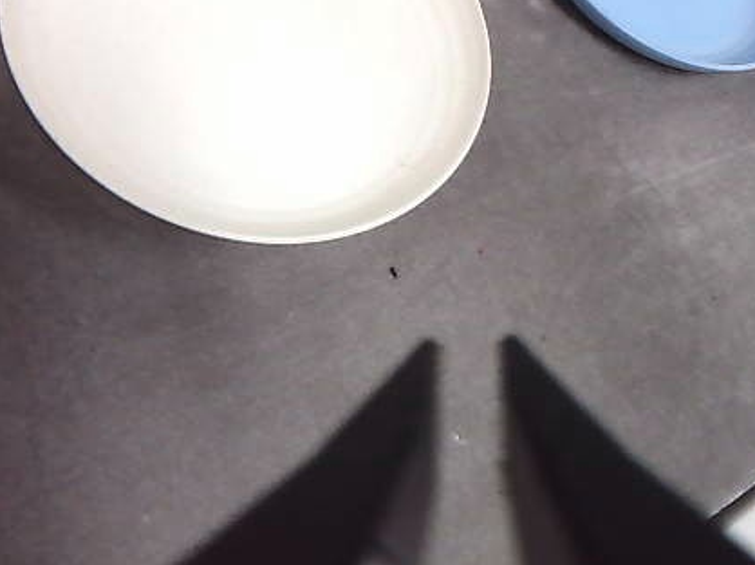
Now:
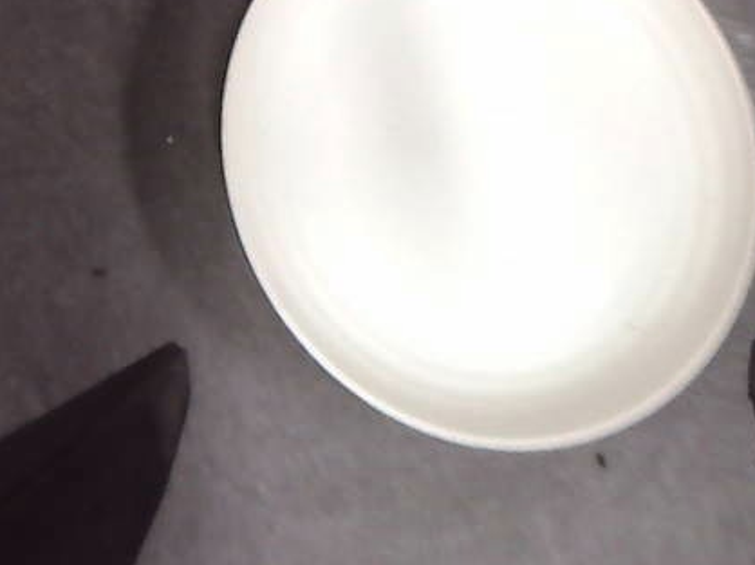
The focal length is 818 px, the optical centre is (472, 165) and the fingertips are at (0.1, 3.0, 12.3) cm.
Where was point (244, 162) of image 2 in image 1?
[27, 59]
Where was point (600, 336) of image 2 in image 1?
[375, 172]
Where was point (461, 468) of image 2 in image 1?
[265, 288]
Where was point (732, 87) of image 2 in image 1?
out of view
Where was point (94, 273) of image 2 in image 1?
out of view
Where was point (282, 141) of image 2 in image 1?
[61, 41]
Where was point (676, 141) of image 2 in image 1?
[421, 24]
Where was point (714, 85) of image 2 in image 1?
out of view
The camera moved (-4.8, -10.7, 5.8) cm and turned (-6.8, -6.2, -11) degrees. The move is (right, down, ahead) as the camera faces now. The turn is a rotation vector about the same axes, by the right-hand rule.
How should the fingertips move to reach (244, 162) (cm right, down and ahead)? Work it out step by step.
Same point in image 1: (27, 59)
Lens distortion: small
Without the rotation = (27, 59) rotated by (6.8, 6.2, 11) degrees = (161, -107)
Shift in y = -107 - 162 = -269 px
Pixels from centre = -107 - 165 = -272 px
Depth = (focal length * move down - pixels from centre * move ahead) / shift = (818 * (-10.7) - (-272) * 5.8) / (-269) = (-8752.6 - (-1577.6)) / (-269) = -7175 / (-269) = 26.7 cm
Right of the camera = (x - centre x) * depth / focal length = (244 - 472) * 26.7 / 818 = -7.4 cm
Down from the camera = (y - centre y) * depth / focal length = (162 - 165) * 26.7 / 818 = -0.1 cm
Offset = (right, down, depth) - fingertips = (-7.4, -0.1, 26.7) - (0.1, 3.0, 12.3) = (-7.5, -3.1, 14.4) cm
Between the fingers? no
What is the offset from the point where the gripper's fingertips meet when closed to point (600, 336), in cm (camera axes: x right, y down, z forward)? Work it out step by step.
Same point in image 1: (375, 172)
Lens distortion: small
Without the rotation = (375, 172) rotated by (6.8, 6.2, 11) degrees = (473, 65)
Shift in y = 65 - 336 = -271 px
Pixels from centre = 65 - 165 = -100 px
Depth = (focal length * move down - pixels from centre * move ahead) / shift = (818 * (-10.7) - (-100) * 5.8) / (-271) = (-8752.6 - (-580)) / (-271) = -8172.6 / (-271) = 30.2 cm
Right of the camera = (x - centre x) * depth / focal length = (600 - 472) * 30.2 / 818 = 4.7 cm
Down from the camera = (y - centre y) * depth / focal length = (336 - 165) * 30.2 / 818 = 6.3 cm
Offset = (right, down, depth) - fingertips = (4.7, 6.3, 30.2) - (0.1, 3.0, 12.3) = (4.6, 3.3, 17.9) cm
Between the fingers? no
